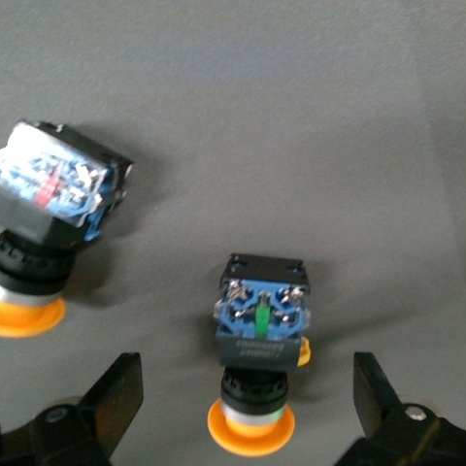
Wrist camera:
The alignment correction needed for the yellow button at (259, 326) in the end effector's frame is 0.9 cm to the right and 2.4 cm up.
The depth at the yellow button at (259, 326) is 15.0 cm.
